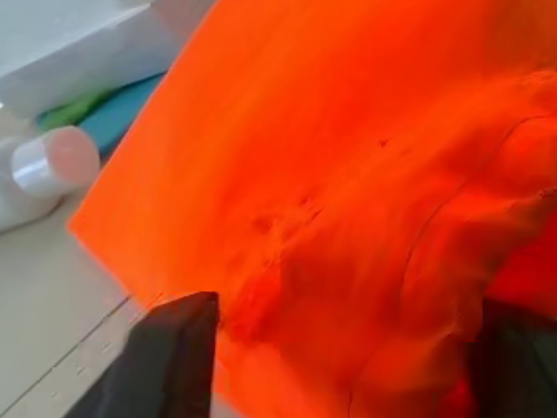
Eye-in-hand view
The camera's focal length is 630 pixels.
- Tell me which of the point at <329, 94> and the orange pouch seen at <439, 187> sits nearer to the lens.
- Pretty sure it's the orange pouch seen at <439, 187>.
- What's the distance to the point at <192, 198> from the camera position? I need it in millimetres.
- 156 mm from the camera.
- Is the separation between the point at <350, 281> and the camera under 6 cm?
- No.
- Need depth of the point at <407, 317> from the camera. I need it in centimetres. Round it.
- Looks like 8 cm.
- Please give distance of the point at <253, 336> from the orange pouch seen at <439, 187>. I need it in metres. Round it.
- Looks like 0.04 m.
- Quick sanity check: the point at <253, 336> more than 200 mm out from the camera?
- No.
